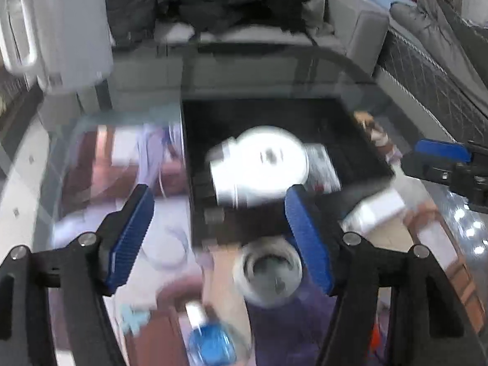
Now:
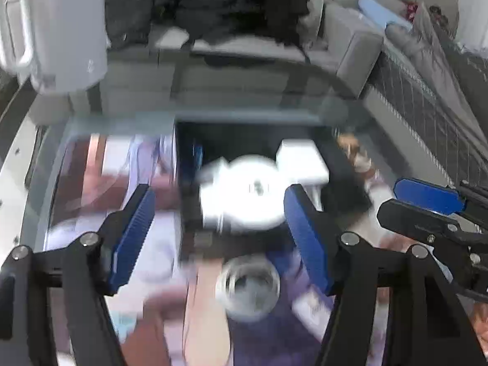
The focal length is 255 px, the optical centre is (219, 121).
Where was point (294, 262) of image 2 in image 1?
hidden
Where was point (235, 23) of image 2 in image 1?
[238, 14]
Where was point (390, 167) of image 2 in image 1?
[406, 142]
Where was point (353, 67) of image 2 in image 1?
[362, 48]
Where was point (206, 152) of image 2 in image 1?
[215, 135]
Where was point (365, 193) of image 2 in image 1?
[386, 164]
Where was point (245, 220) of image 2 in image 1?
[261, 192]
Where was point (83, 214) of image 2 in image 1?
[92, 205]
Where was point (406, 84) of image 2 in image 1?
[416, 62]
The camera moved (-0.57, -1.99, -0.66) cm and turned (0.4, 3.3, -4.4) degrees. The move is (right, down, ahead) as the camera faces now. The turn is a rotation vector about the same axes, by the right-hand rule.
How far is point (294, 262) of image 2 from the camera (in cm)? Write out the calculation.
In image 1: hidden, so can't triangulate
Estimated depth ~ 21.9 cm
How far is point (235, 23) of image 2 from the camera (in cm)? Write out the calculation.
In image 1: (238, 14)
Lens distortion: too large to triangulate
Estimated depth ~ 81.6 cm
